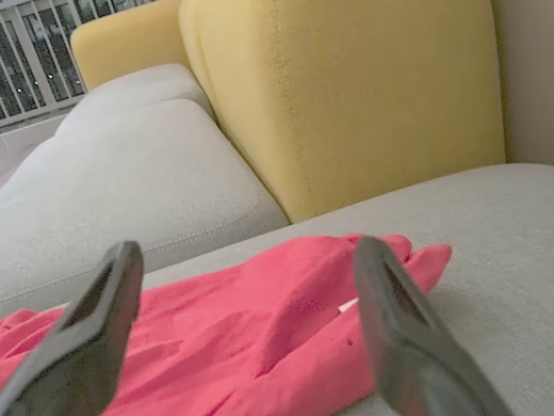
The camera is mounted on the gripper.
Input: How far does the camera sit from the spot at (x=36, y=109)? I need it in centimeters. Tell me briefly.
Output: 397.5 cm, roughly.
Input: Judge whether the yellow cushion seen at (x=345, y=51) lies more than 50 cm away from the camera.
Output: yes
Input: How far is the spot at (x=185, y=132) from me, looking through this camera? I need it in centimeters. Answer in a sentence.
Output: It's 117.2 cm away.
